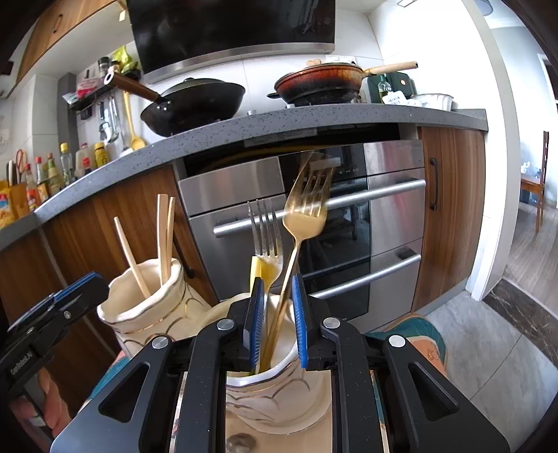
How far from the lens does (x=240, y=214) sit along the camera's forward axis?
16.61 inches

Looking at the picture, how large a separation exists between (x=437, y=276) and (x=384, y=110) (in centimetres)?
62.8

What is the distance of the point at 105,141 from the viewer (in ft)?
2.281

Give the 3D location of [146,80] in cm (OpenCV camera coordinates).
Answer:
(-59.3, -66.9, 64.7)

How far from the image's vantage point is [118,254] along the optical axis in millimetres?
393

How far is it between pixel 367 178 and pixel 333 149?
4.21 inches

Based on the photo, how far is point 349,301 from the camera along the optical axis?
1.848 ft

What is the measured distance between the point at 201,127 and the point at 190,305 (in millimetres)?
305

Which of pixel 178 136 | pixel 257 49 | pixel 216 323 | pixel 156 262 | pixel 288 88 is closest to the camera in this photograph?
pixel 216 323

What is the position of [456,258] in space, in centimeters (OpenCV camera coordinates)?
(70.9, 11.2, 63.6)

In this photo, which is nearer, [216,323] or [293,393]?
[216,323]

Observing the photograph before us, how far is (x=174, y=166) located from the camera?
37.5 cm

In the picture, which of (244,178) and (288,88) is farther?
(288,88)

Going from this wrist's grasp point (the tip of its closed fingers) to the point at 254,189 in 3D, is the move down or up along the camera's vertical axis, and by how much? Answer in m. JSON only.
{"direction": "up", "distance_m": 0.116}

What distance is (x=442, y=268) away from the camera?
2.062ft

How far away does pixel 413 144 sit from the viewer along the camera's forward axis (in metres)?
0.439

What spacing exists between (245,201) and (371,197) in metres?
0.259

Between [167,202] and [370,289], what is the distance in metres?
0.570

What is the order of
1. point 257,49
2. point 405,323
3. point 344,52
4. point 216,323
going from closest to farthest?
1. point 216,323
2. point 405,323
3. point 257,49
4. point 344,52

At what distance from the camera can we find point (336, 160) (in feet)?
1.388

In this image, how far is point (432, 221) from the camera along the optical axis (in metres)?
0.535

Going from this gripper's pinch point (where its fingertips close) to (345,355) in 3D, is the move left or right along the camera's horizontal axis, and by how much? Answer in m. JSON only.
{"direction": "right", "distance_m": 0.021}

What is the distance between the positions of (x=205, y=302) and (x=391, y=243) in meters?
0.510

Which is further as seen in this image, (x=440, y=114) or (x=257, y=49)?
(x=257, y=49)

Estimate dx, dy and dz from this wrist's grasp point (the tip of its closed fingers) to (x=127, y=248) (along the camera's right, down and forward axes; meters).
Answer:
(-0.144, -0.019, 0.036)

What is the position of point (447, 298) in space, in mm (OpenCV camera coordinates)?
(772, 312, 724)

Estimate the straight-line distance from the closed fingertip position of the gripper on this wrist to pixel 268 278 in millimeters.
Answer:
24
